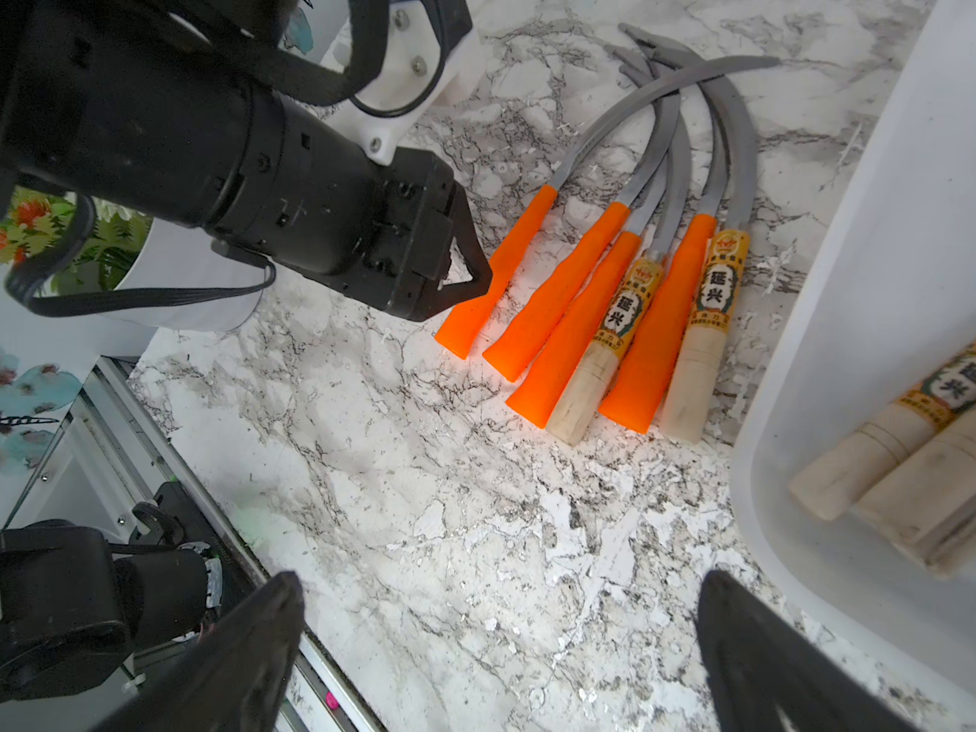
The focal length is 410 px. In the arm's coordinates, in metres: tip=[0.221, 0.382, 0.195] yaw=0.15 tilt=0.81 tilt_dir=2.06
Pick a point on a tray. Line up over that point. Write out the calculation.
Tray: pixel (889, 209)
Going straight down, the gripper lands at: (585, 533)
Error right in the picture ~ 0.191 m
Error up in the picture ~ 0.178 m
Picture right, in the arm's axes = (cos(yaw), sin(yaw)) = (cos(0.15), sin(0.15)) = (0.989, 0.149)
Picture up, in the arm's axes = (-sin(yaw), cos(yaw)) = (-0.149, 0.989)
Move = error right * picture right + error up * picture up = 0.191 * (0.989, 0.149) + 0.178 * (-0.149, 0.989) = (0.162, 0.205) m
Target = tip + move = (0.221, 0.382) + (0.162, 0.205) = (0.383, 0.587) m
Distance to move = sqrt(0.162**2 + 0.205**2) = 0.261 m
Lined up before the move (within 0.02 m)? 0.261 >= 0.02, so no
